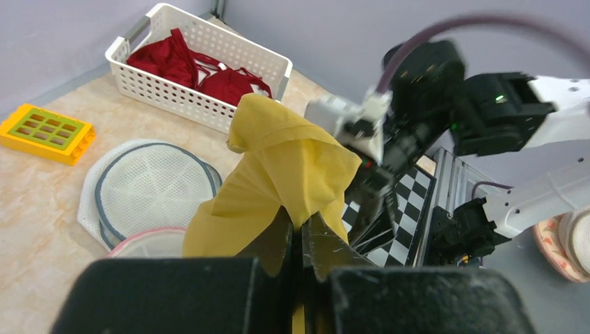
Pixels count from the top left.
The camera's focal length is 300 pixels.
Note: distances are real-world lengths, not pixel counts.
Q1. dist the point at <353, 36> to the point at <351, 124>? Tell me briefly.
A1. Roughly 0.581 meters in a straight line.

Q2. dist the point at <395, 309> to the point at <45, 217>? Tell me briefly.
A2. Roughly 0.521 meters in a straight line.

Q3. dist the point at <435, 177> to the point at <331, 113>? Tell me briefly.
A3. Roughly 0.602 meters in a straight line.

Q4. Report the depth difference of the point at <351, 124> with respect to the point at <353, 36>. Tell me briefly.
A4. I'd say -0.496 meters.

